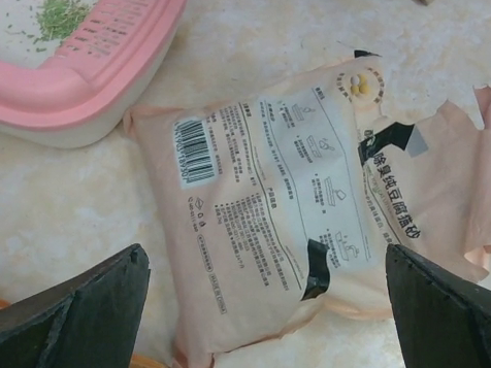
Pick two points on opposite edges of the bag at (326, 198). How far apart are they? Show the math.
Real size ≈ 22.5 cm
Endpoints: (299, 75), (353, 318)
Size in pixels = √((353 − 299)² + (318 − 75)²) = 249 px
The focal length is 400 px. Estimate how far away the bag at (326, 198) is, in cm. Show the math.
Distance = focal length × real size / size in pixels = 400 × 22.5 / 249 = 36.1 cm
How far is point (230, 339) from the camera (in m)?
0.299
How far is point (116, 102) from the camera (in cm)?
36.1
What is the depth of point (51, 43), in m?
0.444
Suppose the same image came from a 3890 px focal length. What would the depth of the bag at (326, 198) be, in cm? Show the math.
Distance = focal length × real size / size in pixels = 3890 × 22.5 / 249 = 351.5 cm
